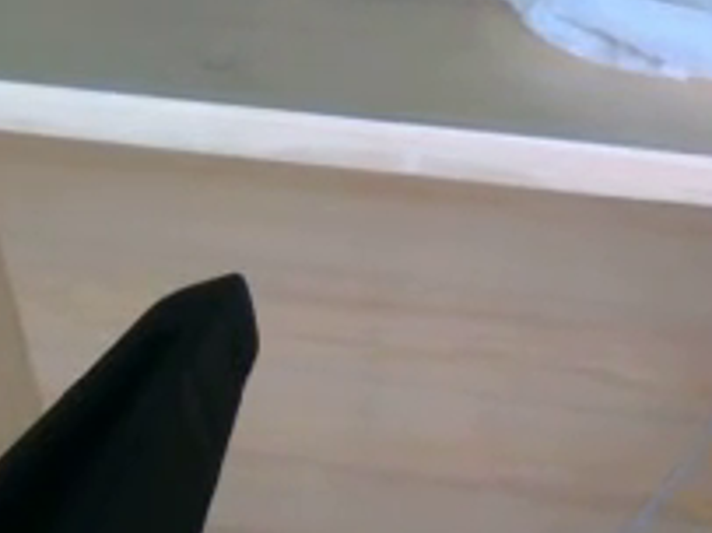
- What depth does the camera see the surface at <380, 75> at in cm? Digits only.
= 39.5
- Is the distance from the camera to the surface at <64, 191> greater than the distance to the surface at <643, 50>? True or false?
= true
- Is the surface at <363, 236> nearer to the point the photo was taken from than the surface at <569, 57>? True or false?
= false
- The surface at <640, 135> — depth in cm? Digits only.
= 35.6
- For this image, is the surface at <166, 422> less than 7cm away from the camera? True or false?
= false
